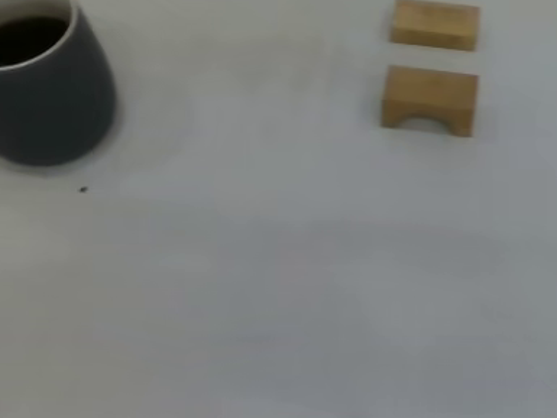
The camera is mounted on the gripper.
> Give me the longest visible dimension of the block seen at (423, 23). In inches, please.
2.4
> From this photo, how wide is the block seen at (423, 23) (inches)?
1.3
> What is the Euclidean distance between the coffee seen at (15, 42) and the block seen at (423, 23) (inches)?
10.6
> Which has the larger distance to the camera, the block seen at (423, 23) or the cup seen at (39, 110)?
block
